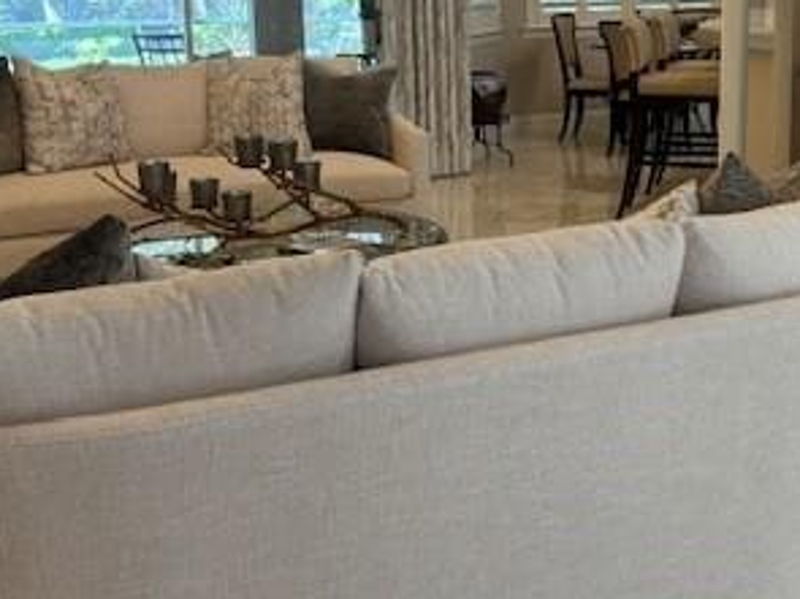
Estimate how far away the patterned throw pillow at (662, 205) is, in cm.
258.0
